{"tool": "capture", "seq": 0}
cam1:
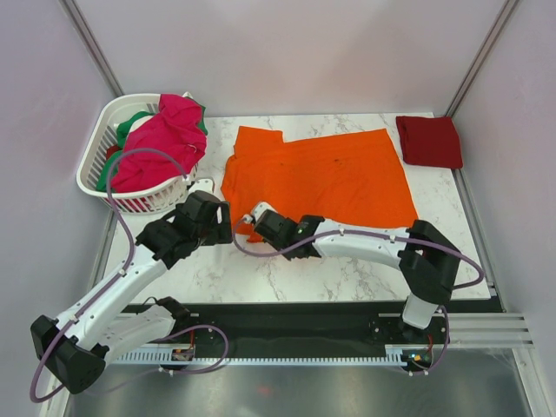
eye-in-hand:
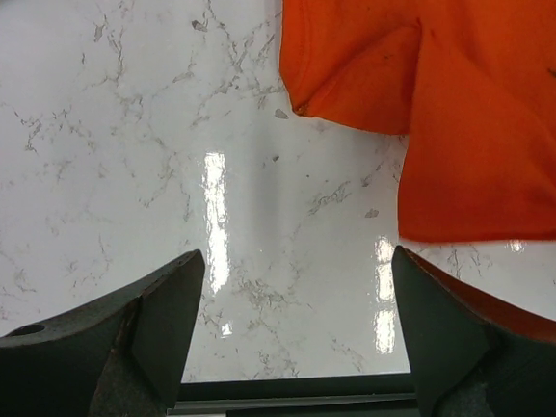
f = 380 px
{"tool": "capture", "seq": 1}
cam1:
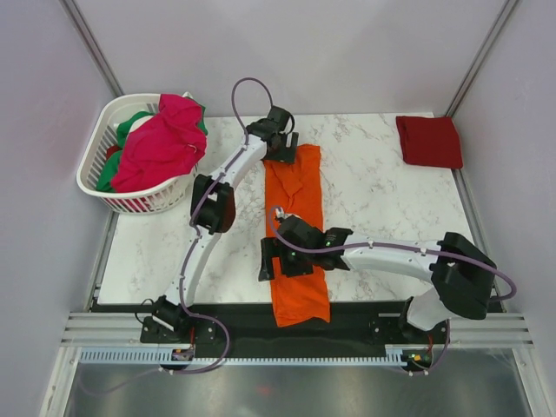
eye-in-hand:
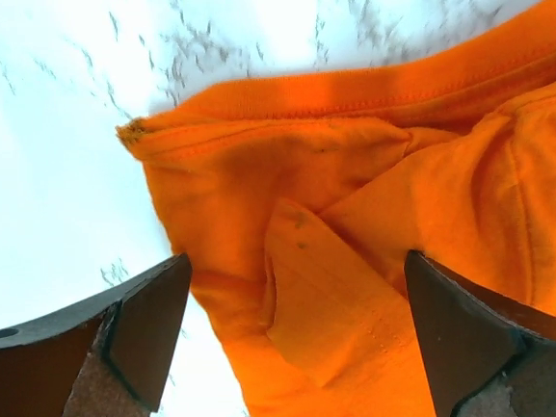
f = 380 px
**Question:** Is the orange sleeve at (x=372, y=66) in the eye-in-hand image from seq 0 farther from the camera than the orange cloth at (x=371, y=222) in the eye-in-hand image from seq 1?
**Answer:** yes

